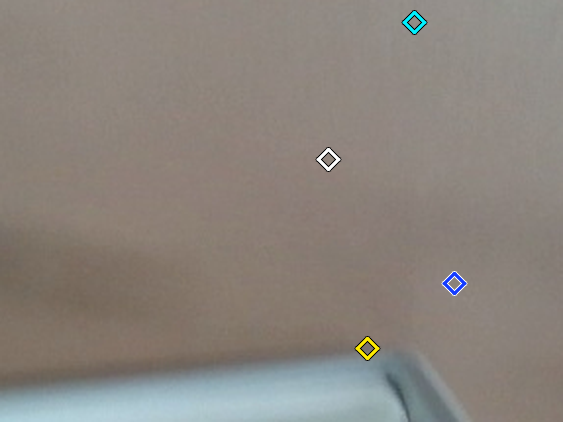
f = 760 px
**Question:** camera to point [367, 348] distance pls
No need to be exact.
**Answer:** around 35 cm

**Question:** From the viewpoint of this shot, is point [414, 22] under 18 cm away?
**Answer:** nope

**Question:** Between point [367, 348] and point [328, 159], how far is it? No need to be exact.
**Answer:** around 9 cm

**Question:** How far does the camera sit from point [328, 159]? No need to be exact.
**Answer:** around 32 cm

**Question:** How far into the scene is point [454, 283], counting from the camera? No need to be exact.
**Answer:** around 35 cm

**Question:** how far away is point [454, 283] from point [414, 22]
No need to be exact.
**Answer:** around 12 cm

